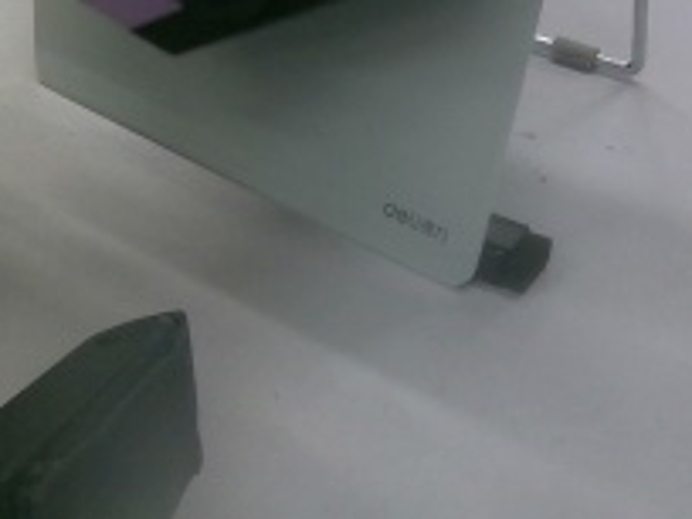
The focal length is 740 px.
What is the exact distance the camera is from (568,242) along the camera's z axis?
210 mm

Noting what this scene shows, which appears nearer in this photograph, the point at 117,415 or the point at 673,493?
the point at 117,415

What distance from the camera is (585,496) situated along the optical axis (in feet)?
0.481

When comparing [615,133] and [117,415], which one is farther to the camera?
[615,133]

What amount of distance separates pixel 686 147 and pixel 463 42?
0.106 meters

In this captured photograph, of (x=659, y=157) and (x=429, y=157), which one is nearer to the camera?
(x=429, y=157)

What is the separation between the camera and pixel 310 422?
171 millimetres

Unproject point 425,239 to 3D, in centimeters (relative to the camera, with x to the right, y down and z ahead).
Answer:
(2.2, -0.5, 20.1)

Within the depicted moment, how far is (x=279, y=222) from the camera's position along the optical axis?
23.0cm

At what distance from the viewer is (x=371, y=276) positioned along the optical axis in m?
0.207

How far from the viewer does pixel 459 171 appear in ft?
0.622

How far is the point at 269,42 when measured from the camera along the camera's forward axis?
225mm

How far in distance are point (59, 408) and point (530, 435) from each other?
0.114 meters

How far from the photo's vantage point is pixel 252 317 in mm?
200

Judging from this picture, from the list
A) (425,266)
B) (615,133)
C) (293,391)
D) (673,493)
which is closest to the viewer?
(673,493)

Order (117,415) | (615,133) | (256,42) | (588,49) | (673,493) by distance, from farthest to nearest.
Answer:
(588,49), (615,133), (256,42), (673,493), (117,415)

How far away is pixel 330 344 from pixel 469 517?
0.196 ft

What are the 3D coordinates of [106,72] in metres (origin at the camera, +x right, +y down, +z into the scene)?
(-0.084, -0.067, 0.282)

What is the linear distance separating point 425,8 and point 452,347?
0.085 metres

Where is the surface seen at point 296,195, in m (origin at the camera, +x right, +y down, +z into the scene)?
(-0.014, -0.019, 0.231)

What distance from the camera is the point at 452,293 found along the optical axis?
19.8cm

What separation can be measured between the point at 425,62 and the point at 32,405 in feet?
0.464
